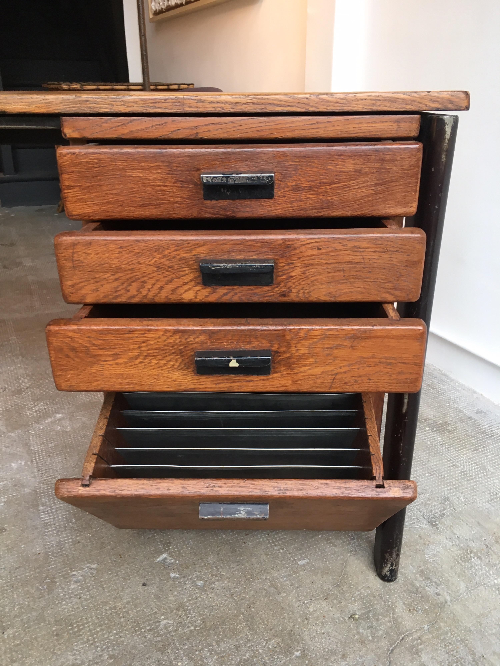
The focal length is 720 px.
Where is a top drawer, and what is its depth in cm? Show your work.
Pixel: (241, 181)
Opposite edges: (63, 181), (417, 178)
Span in pixels = √((417 - 63)² + (181 - 178)²) = 354 px
Physical span ≈ 44.6 cm
Distance from the camera = focal length × physical span / span in pixels = 720 × 44.6 / 354 = 90.7 cm
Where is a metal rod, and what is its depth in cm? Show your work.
Pixel: (420, 310)
Opposite edges: (383, 579), (443, 116)
Span in pixels = √((443 - 383)² + (579 - 116)²) = 467 px
Physical span ≈ 66.1 cm
Distance from the camera = focal length × physical span / span in pixels = 720 × 66.1 / 467 = 101.9 cm
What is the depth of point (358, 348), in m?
0.926
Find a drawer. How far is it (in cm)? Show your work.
Pixel: (239, 348)
Opposite edges: (49, 348), (423, 348)
Span in pixels = 423 - 49 = 374 px
Physical span ≈ 48.9 cm
Distance from the camera = focal length × physical span / span in pixels = 720 × 48.9 / 374 = 94.1 cm
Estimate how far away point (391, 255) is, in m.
0.911
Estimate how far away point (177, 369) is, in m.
0.946
